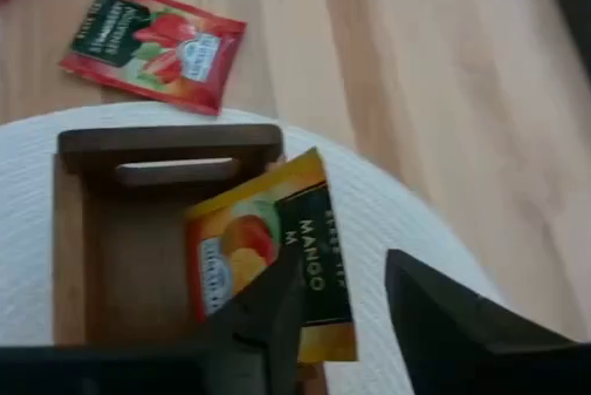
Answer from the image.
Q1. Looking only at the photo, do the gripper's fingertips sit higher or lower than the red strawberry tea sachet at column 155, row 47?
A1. lower

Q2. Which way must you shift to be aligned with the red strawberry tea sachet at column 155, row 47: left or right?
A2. left

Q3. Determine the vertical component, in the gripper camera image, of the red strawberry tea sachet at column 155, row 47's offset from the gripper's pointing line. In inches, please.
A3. 2.3 inches up

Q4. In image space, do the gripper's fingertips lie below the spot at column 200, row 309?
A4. no

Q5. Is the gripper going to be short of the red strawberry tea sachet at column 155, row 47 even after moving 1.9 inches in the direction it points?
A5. yes

